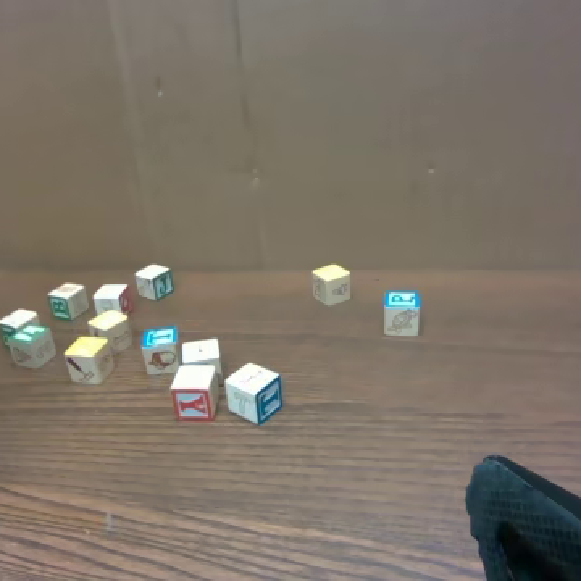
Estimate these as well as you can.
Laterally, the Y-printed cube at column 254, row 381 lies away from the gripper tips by 0.024 m right.
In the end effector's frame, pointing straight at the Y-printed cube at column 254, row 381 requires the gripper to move down.
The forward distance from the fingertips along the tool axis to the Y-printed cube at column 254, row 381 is 0.252 m.
